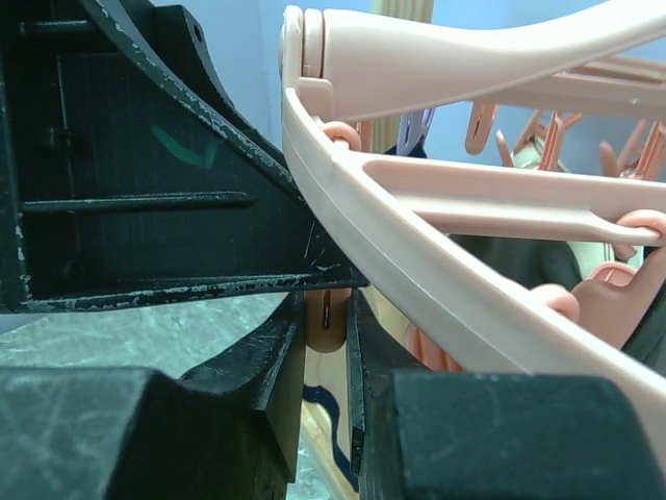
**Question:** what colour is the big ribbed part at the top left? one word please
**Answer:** black

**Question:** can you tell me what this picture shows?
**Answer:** a close-up from a gripper with dark jaws around a small pinkish clip, next to a pale pink hanging rack with more clips on it.

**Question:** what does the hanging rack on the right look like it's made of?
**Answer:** it looks like it's made of smooth plastic.

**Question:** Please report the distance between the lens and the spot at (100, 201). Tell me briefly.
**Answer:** 99 mm.

